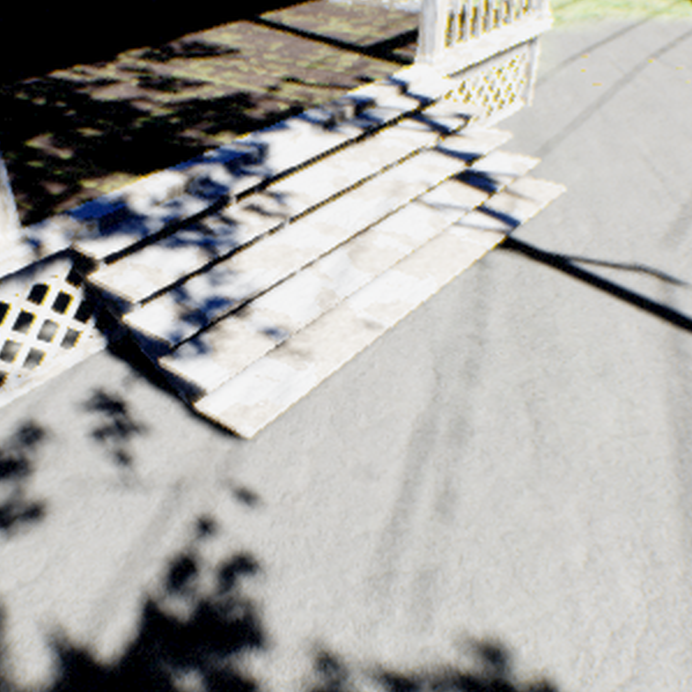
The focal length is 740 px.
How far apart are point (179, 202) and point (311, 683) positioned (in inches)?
127

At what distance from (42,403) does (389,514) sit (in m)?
2.43

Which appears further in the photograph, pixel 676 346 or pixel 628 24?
pixel 628 24

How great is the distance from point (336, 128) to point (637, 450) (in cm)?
353

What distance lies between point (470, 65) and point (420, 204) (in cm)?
283

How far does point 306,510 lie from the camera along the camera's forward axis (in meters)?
4.11

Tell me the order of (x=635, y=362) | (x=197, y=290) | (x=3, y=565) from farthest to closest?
(x=635, y=362) → (x=197, y=290) → (x=3, y=565)

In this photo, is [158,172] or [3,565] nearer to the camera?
[3,565]

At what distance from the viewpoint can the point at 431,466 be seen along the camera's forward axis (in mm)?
4427

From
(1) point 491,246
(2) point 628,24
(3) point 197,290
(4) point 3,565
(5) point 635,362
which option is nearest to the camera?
(4) point 3,565

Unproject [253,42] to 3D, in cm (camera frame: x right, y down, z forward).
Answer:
(-114, -366, 884)

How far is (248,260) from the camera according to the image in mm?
5236

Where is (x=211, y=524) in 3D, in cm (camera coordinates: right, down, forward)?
(-75, 97, 400)

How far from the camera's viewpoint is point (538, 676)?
3.37 m

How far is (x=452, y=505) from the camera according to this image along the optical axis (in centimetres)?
418

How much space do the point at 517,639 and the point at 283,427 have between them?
6.09ft

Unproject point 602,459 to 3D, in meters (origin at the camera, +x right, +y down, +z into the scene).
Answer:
(1.49, 0.67, 4.53)

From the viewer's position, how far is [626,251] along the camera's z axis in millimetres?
6672

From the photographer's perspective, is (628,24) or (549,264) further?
(628,24)

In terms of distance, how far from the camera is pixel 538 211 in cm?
732

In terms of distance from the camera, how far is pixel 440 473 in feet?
14.4

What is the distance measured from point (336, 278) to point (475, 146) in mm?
2505

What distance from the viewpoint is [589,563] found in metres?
3.89
